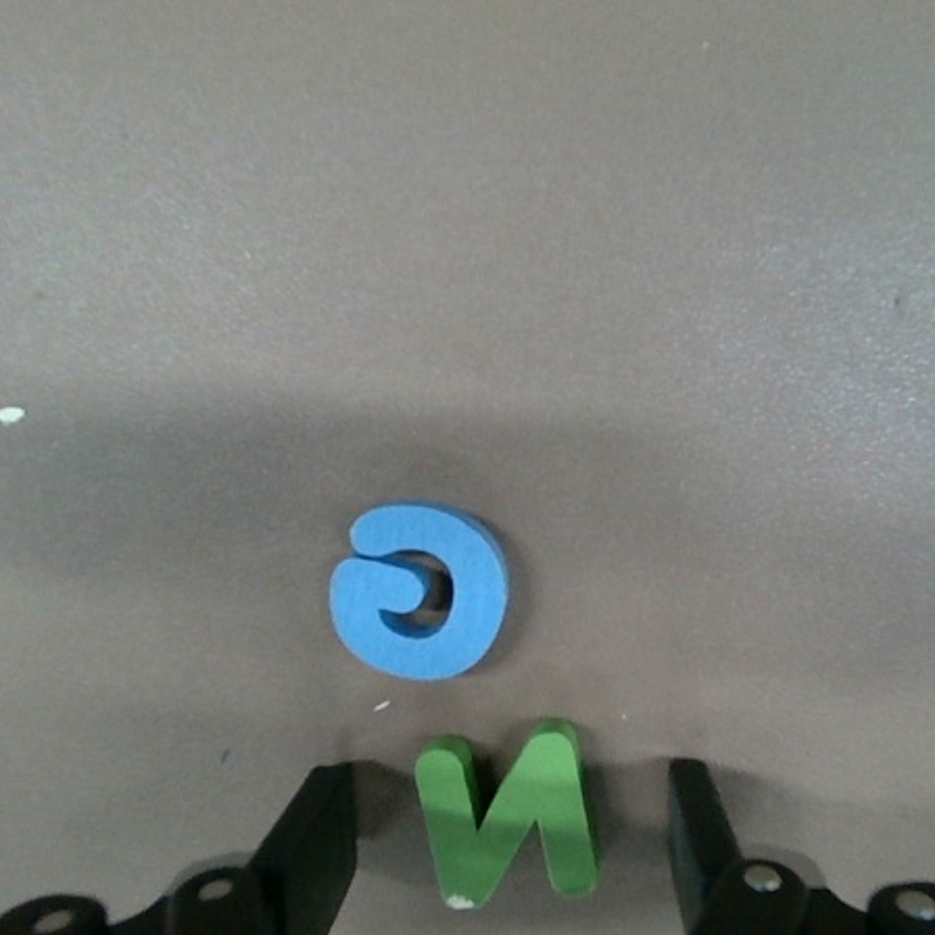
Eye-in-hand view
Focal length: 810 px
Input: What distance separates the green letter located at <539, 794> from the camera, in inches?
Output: 5.7 inches from the camera.
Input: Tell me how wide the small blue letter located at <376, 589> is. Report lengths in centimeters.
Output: 3.1 centimeters, roughly.
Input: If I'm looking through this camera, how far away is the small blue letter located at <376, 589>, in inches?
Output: Maybe 5.6 inches.
